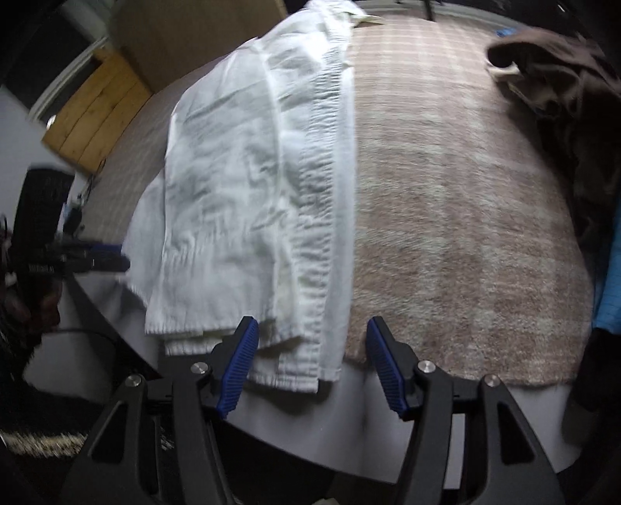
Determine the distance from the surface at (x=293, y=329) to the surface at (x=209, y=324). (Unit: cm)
6.1cm
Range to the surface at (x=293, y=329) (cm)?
12.5cm
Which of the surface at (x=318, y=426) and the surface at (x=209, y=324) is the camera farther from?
the surface at (x=209, y=324)
